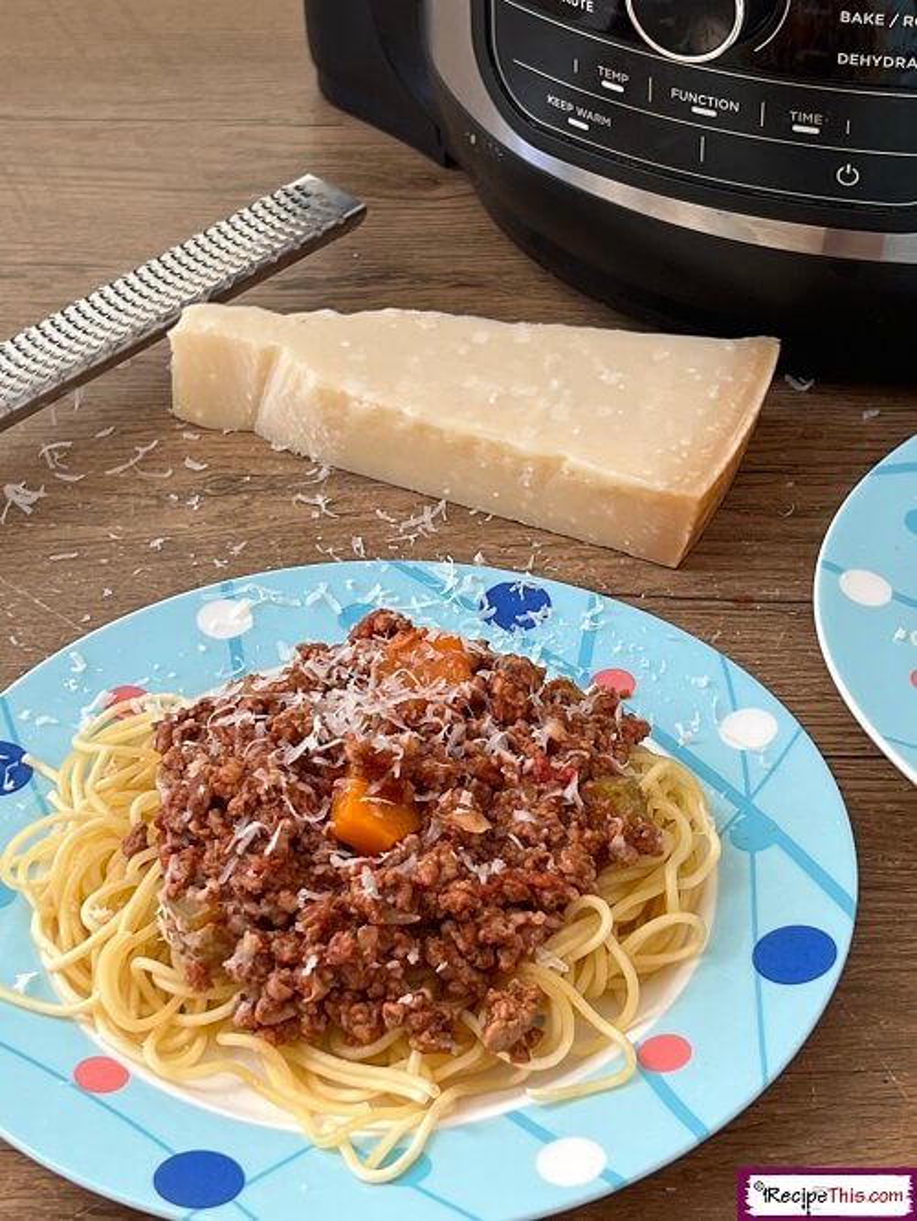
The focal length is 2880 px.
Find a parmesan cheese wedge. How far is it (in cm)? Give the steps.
Position in the image: (490, 409)
Endpoints: (176, 365), (743, 448)
Span in the image = √((743 − 176)² + (448 − 365)²) = 573 px
True span ≈ 19.0 cm
Distance from the camera = focal length × true span / span in the image = 2880 × 19.0 / 573 = 95.5 cm
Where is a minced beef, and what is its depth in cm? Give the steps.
Position in the image: (417, 890)
Endpoints: (164, 890), (633, 783)
Span in the image = √((633 − 164)² + (890 − 783)²) = 481 px
True span ≈ 12.5 cm
Distance from the camera = focal length × true span / span in the image = 2880 × 12.5 / 481 = 74.8 cm
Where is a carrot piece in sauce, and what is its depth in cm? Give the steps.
Position in the image: (426, 659)
Endpoints: (384, 655), (470, 664)
Span in the image = √((470 − 384)² + (664 − 655)²) = 86 px
True span ≈ 2.4 cm
Distance from the camera = focal length × true span / span in the image = 2880 × 2.4 / 86 = 80.4 cm
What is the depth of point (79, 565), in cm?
92.4
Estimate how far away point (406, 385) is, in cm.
96.1
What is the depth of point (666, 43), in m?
0.91
